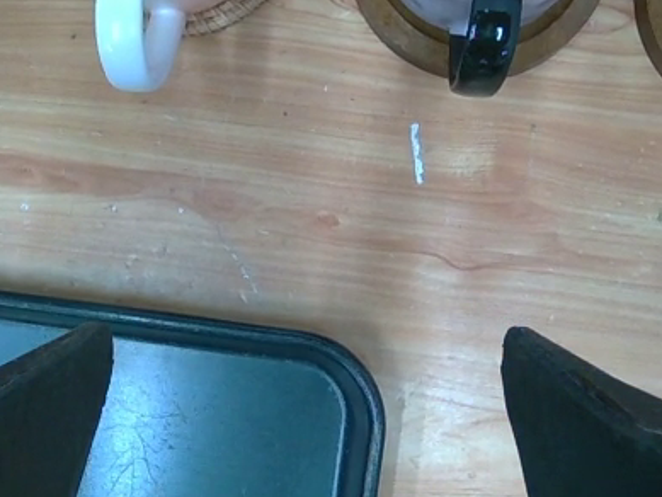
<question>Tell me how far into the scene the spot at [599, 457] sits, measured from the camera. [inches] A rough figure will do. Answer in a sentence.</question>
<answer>In camera coordinates, the spot at [599, 457] has a depth of 4 inches.</answer>
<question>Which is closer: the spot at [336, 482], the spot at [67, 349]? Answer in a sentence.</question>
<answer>In this photo, of the spot at [336, 482] and the spot at [67, 349], the one closer to the camera is the spot at [67, 349].</answer>
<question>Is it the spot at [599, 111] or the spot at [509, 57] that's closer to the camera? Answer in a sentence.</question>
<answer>Between the spot at [599, 111] and the spot at [509, 57], the lens is nearest to the spot at [509, 57].</answer>
